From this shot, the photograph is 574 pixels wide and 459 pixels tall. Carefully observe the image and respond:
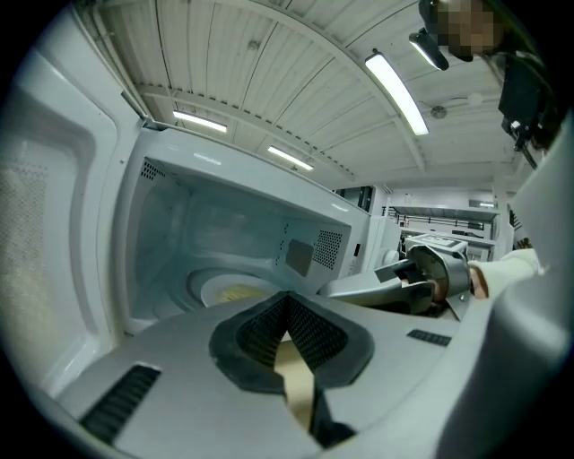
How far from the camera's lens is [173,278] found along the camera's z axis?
0.642ft

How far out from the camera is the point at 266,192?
131mm

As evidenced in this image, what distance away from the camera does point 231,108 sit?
208.9cm

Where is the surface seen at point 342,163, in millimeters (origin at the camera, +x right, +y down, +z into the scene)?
(1543, -1811, 3462)

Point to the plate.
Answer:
(228,292)

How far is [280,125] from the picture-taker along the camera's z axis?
2.542 metres

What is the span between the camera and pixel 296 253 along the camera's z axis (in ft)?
1.039

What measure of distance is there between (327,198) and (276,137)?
327.0 centimetres

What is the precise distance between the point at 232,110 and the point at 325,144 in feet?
7.137

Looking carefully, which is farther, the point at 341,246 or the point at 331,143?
the point at 331,143

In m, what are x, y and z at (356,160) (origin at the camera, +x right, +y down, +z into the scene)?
(1.791, -1.735, 3.086)

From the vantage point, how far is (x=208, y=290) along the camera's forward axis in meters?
0.176

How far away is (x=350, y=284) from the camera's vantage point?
0.108 metres

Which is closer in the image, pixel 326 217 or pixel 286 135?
pixel 326 217

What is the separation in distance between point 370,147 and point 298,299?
3.440 meters

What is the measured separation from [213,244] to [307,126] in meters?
3.054

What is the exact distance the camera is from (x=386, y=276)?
0.315 feet

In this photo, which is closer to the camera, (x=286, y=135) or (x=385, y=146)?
(x=385, y=146)
